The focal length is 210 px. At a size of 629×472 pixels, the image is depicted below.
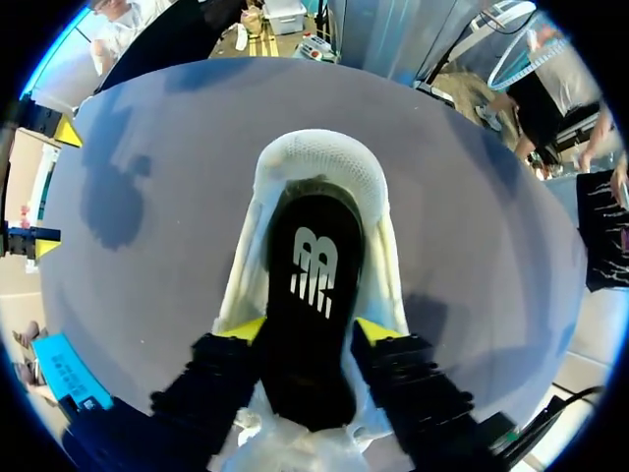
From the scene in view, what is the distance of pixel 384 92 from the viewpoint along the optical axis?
0.185 m

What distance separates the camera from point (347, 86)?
0.610 ft

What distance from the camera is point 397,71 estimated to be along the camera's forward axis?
38.3 cm

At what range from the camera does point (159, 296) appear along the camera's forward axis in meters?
0.176

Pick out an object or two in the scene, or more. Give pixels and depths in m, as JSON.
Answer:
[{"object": "insole", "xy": [314, 266], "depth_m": 0.132}]

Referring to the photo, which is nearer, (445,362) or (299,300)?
(299,300)

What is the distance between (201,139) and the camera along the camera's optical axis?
18.5cm

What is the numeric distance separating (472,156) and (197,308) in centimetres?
34.8

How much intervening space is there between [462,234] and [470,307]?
8.1cm

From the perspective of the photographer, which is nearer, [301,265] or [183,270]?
[301,265]

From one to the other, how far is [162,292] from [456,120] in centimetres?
40.1

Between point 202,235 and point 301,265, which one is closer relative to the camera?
point 301,265

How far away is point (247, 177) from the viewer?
181 mm

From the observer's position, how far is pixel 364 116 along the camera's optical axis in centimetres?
18.3

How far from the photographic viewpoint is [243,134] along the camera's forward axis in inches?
7.25

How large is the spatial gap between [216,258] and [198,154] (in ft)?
0.370

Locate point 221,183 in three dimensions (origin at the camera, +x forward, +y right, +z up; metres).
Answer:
(0.181, -0.088, 0.055)

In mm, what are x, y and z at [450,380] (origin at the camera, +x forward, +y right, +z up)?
(165, 165, -167)
